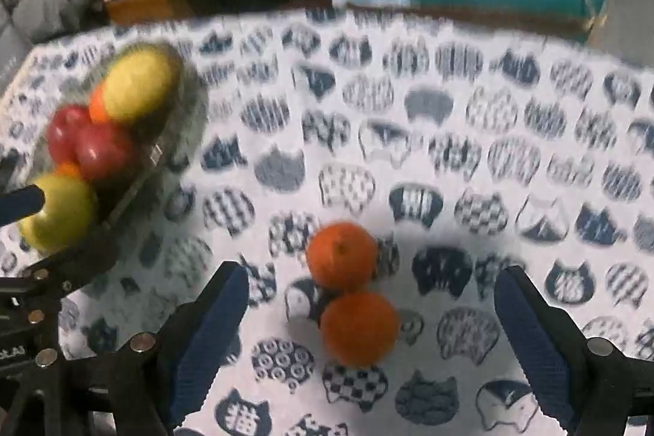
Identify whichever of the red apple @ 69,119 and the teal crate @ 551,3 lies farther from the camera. The teal crate.
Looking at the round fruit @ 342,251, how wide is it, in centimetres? 4.2 cm.
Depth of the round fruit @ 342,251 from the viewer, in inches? 8.4 in.
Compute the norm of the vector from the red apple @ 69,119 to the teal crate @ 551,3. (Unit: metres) 0.584 m.
